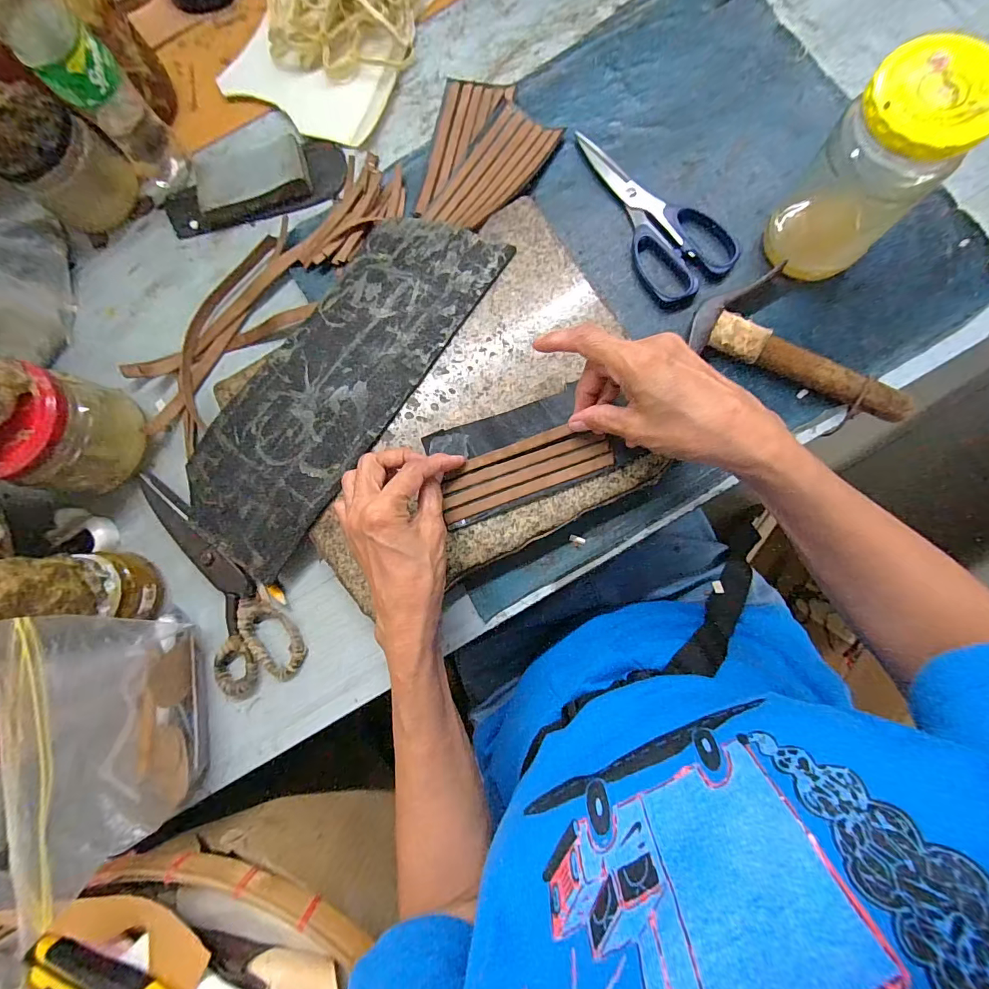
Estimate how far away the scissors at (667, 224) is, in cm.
38.3
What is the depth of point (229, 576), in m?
0.37
